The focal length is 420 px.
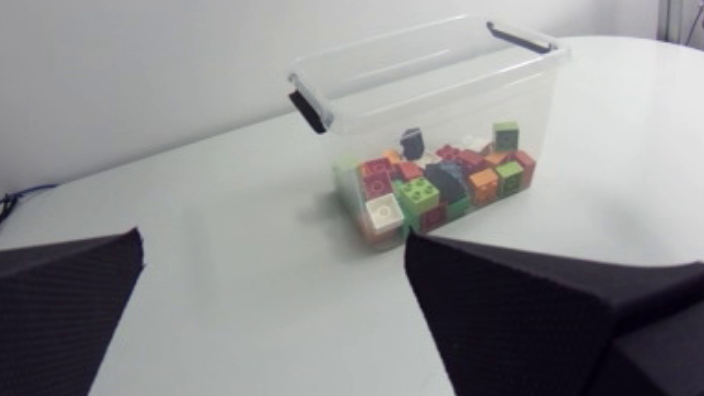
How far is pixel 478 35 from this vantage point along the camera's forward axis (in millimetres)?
516

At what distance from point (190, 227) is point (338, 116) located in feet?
0.965

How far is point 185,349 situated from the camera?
36.9cm

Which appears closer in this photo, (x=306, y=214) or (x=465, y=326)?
(x=465, y=326)

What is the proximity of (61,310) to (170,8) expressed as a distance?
2.179ft

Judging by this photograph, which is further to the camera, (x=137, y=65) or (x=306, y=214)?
(x=137, y=65)

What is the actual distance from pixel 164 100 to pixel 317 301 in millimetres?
478

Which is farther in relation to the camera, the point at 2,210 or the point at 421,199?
the point at 2,210

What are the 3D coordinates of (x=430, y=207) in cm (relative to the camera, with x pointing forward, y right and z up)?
(44.3, 8.4, -1.1)

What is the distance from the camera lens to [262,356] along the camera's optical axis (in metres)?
0.360

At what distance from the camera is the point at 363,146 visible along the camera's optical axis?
35.7 centimetres

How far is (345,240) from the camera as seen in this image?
1.554 ft

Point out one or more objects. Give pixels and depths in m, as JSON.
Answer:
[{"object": "container", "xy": [426, 69], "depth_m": 0.517}, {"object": "bricks", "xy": [441, 179], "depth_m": 0.423}]

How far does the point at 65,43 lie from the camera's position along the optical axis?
0.539 m

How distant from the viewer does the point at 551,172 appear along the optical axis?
511 mm

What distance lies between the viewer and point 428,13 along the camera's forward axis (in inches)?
30.38

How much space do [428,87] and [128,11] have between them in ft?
1.606

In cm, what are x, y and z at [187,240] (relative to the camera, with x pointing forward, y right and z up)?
(50.1, -20.7, -5.8)
